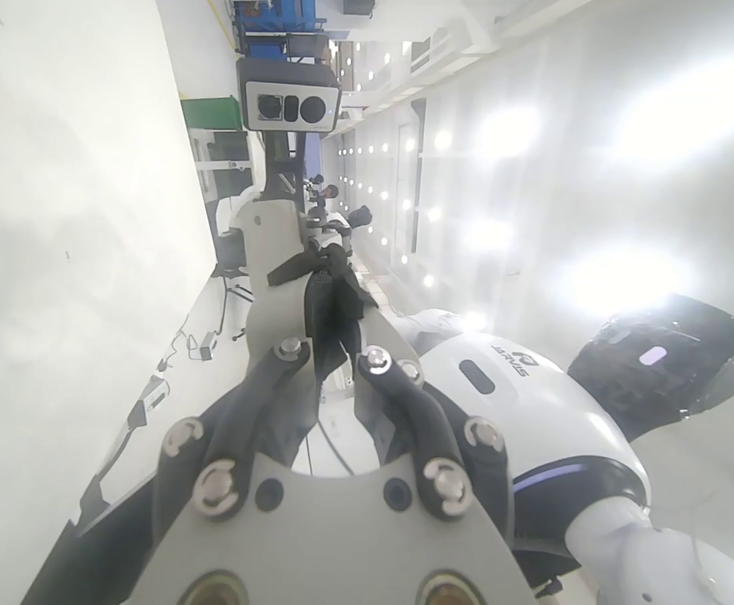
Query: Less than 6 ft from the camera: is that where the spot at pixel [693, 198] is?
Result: Nope.
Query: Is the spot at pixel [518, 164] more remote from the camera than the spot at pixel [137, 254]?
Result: Yep.
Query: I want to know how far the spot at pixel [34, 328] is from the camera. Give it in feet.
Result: 0.8 ft.
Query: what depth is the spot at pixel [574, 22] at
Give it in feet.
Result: 12.0 ft.
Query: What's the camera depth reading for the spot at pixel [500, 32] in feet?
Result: 13.6 ft.
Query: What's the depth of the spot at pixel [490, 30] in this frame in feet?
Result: 13.9 ft.
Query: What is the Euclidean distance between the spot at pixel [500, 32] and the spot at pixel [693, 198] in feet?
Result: 10.6 ft.
